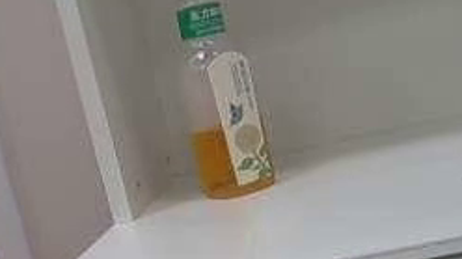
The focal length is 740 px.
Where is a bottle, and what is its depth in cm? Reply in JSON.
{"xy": [230, 144], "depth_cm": 63.8}
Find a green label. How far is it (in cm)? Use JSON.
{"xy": [200, 19], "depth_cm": 63.3}
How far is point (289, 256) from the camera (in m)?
0.384
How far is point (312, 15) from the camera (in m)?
0.826
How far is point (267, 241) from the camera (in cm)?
42.8
